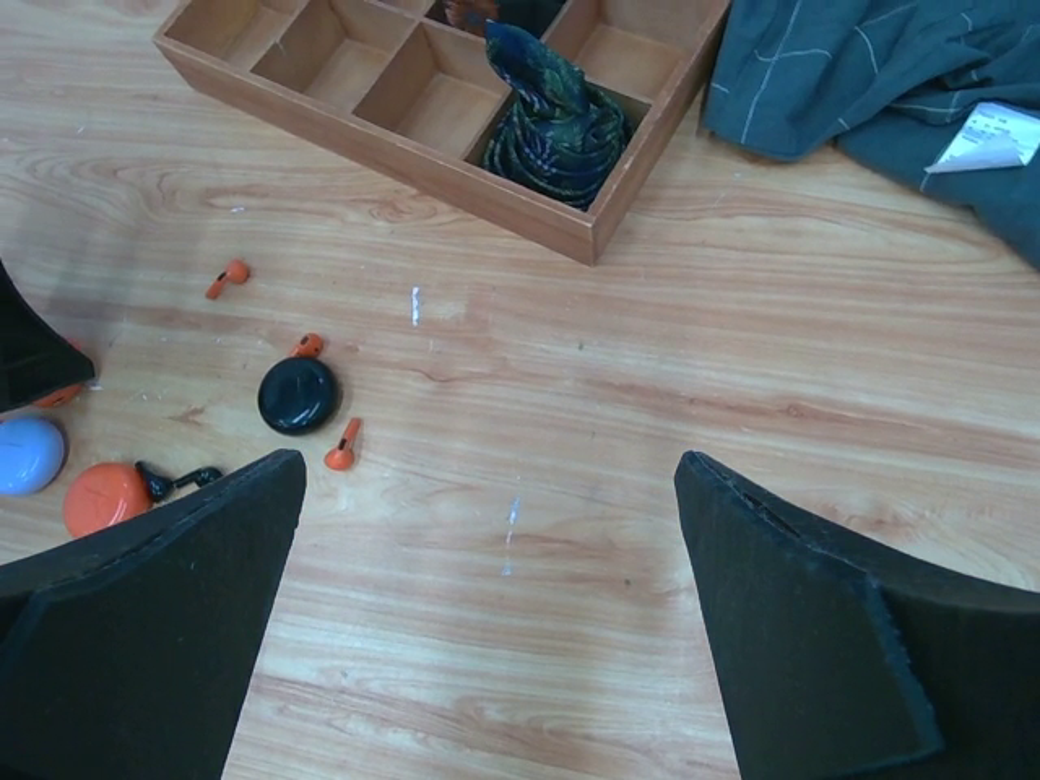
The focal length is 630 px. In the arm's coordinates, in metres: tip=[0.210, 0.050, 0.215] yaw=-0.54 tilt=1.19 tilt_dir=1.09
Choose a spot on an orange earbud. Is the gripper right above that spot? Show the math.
Orange earbud: pixel (236, 272)
Where the gripper would land: (552, 539)
Offset right in the picture ≈ -0.205 m
Offset up in the picture ≈ 0.171 m
Picture right, in the arm's axes = (cos(yaw), sin(yaw)) = (cos(-0.54), sin(-0.54)) = (0.858, -0.514)
Picture up, in the arm's axes = (-sin(yaw), cos(yaw)) = (0.514, 0.858)
Move = offset right * picture right + offset up * picture up = -0.205 * (0.858, -0.514) + 0.171 * (0.514, 0.858) = (-0.088, 0.252) m
New position = tip + move = (0.210, 0.050) + (-0.088, 0.252) = (0.122, 0.302) m
Length of the move = sqrt((-0.088)^2 + 0.252^2) = 0.267 m
Lined up (within 0.02 m)? 0.267 >= 0.02, so no
